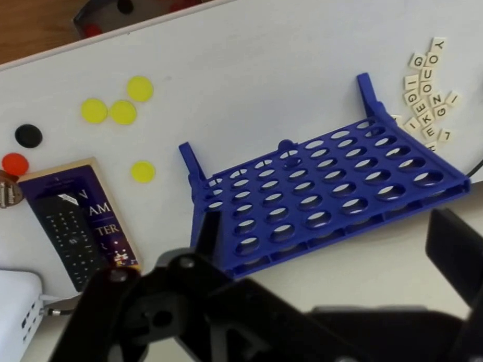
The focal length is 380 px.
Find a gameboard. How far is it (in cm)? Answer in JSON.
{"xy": [331, 203], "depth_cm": 36.2}
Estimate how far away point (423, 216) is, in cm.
65.5
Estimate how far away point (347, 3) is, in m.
0.484
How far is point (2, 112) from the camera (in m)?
0.498
